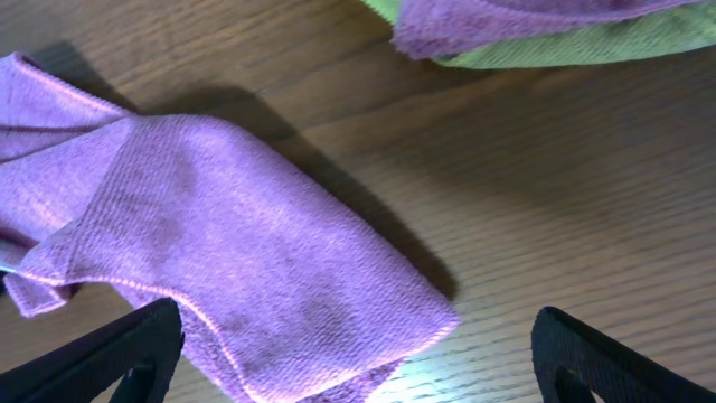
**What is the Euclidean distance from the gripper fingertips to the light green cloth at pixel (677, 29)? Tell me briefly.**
170mm, roughly.

